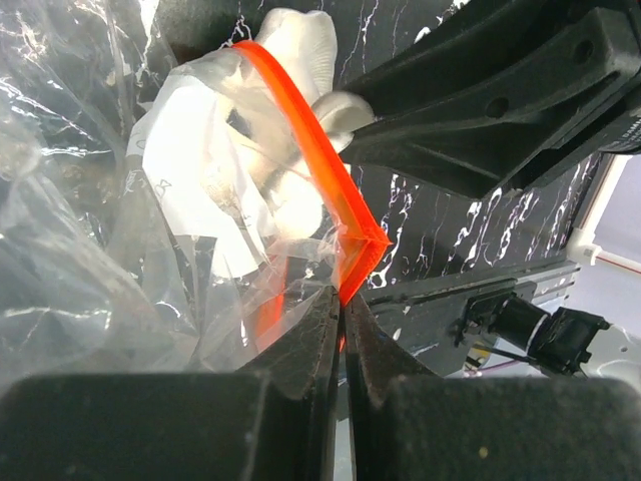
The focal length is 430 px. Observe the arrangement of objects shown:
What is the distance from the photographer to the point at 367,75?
20.3cm

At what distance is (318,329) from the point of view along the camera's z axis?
0.102 m

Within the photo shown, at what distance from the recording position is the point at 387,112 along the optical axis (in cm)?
20.9

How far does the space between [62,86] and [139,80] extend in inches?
1.27

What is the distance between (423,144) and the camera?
19.3 centimetres

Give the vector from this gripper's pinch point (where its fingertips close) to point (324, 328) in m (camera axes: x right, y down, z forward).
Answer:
(-0.006, 0.001, -0.047)

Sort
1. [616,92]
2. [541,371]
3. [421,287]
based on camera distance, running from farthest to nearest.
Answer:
[541,371] > [421,287] > [616,92]

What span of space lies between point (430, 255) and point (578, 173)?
344 mm

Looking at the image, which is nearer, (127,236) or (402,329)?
(127,236)

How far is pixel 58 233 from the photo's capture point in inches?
8.46

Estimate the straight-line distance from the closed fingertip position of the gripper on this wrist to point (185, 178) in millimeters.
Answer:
83

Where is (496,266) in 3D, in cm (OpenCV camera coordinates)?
(22.9, 3.3, 54.8)

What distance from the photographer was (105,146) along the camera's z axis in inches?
8.28

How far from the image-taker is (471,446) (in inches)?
1.15

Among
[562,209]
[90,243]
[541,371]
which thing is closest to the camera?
[90,243]

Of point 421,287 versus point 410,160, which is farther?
point 421,287

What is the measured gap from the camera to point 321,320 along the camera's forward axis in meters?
0.108

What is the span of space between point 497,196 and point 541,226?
0.553 ft

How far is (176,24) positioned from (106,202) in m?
0.093

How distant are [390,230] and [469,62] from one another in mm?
204

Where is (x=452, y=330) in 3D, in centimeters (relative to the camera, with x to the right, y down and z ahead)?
(16.6, 11.3, 53.2)

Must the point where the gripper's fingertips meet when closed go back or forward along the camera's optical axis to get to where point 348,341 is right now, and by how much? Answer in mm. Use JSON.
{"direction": "back", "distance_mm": 50}

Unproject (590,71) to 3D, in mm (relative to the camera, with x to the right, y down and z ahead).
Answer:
(84, -53, 129)

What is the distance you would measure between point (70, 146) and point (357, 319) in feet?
0.543

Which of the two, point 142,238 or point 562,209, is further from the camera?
point 562,209

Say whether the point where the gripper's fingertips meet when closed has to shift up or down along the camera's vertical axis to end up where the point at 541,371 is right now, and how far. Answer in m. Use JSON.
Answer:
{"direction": "down", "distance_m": 0.148}

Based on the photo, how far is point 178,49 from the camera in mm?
214
